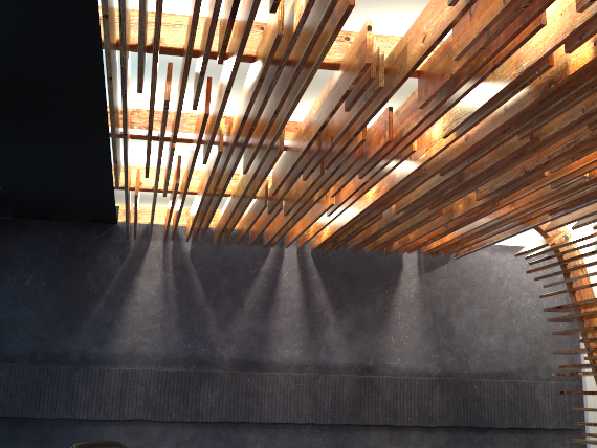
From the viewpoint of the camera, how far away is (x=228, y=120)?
6011 mm

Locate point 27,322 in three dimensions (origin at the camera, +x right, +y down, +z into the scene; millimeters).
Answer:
(-2489, 886, 8792)

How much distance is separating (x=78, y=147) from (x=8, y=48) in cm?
180

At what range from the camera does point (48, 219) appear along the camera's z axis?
29.2ft

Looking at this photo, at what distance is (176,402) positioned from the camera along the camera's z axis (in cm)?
889

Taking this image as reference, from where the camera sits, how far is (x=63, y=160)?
6.40 meters

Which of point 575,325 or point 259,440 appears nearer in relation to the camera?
point 259,440

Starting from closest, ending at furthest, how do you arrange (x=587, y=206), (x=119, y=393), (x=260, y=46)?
(x=260, y=46) < (x=587, y=206) < (x=119, y=393)

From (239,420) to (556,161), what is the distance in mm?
4575

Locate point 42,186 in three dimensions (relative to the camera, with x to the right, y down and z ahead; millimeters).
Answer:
(-1998, -299, 7284)

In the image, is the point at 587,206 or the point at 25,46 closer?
the point at 25,46

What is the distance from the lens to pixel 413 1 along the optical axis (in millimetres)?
4798

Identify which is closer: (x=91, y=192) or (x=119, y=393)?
(x=91, y=192)

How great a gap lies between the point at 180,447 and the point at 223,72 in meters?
5.13

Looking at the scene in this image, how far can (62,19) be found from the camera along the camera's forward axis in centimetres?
387

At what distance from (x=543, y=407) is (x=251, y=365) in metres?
2.94

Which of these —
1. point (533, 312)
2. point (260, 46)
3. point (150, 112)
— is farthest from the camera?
point (533, 312)

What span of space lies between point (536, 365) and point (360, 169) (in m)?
4.59

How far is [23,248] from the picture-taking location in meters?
8.89

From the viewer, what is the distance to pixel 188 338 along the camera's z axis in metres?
9.01

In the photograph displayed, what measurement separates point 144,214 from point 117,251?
434mm

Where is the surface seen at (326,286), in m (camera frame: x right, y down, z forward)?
(0.28, 0.60, 9.32)

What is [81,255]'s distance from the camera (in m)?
8.97
